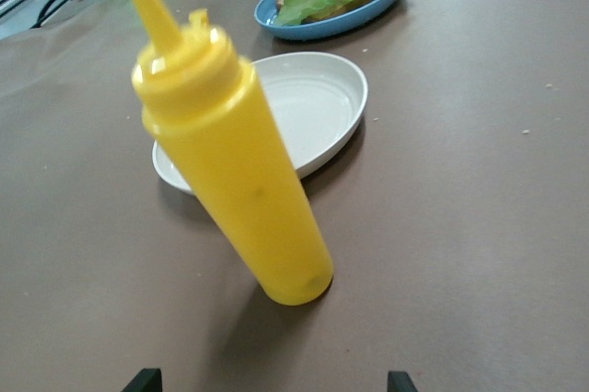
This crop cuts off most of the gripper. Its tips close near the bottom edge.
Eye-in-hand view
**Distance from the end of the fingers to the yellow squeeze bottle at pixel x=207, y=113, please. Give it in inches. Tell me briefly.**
Looks like 4.4 in.

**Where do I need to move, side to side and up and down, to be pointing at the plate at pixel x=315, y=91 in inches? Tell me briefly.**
Just 1.0 in right and 6.9 in up.

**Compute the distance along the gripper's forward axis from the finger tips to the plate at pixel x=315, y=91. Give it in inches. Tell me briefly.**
Roughly 8.7 in ahead of the tips.

